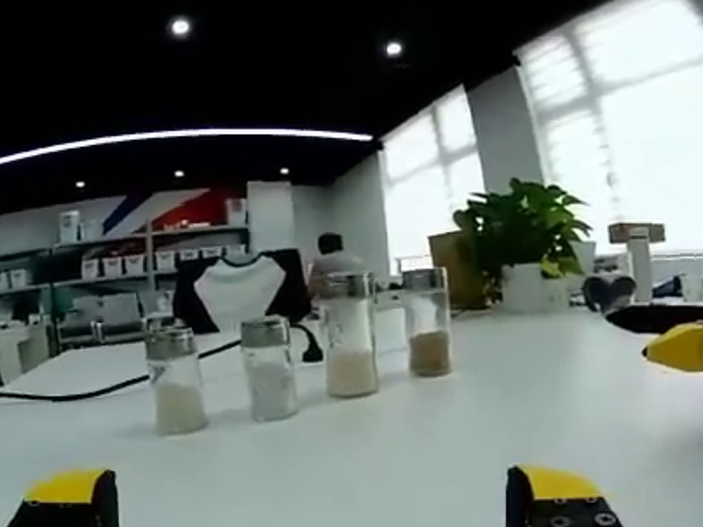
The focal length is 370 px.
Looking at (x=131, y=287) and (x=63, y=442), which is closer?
(x=63, y=442)

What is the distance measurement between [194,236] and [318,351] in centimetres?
472.9

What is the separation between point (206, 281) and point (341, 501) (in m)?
1.115

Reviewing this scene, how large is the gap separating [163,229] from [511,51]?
15.376 ft

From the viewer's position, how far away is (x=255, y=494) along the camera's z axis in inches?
6.58

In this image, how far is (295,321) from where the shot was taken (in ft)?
3.732

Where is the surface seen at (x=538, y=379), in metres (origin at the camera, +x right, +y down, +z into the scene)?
(0.198, 0.113, 0.334)

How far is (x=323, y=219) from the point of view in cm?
558.7

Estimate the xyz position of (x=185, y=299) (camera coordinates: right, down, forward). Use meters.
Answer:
(-0.547, 0.109, 1.122)

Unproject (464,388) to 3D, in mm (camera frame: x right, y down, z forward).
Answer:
(116, 121, 340)

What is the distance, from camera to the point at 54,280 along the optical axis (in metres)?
2.630

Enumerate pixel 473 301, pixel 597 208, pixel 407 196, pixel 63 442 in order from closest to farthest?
pixel 63 442 → pixel 473 301 → pixel 597 208 → pixel 407 196

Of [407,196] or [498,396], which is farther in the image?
[407,196]

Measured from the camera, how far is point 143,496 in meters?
0.153

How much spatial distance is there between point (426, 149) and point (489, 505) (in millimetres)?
3877

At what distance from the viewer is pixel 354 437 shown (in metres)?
0.247

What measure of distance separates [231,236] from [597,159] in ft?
14.582

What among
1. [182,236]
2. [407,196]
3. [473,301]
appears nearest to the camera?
[473,301]

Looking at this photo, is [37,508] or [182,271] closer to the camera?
[37,508]

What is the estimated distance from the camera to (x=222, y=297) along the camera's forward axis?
1.148m

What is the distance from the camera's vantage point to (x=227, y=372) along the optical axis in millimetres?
477

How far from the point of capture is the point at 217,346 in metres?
0.765

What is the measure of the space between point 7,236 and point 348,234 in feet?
16.690
